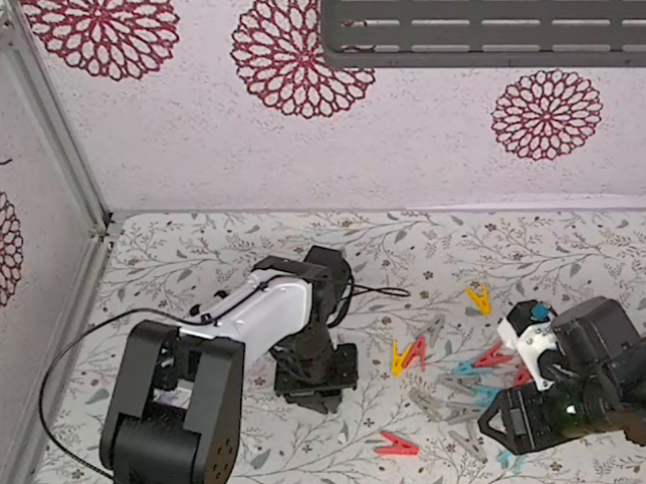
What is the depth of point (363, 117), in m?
1.145
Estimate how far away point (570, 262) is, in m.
1.185
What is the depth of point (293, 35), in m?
1.036
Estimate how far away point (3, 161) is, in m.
0.911
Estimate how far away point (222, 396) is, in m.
0.576
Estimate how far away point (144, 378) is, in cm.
58.7
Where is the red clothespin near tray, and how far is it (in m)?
(400, 446), 0.967 m
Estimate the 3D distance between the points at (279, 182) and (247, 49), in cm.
24.8
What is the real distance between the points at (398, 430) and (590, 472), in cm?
25.3
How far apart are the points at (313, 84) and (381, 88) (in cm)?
9.9
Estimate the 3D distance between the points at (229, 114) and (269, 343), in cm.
55.9
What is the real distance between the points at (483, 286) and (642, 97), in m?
0.374
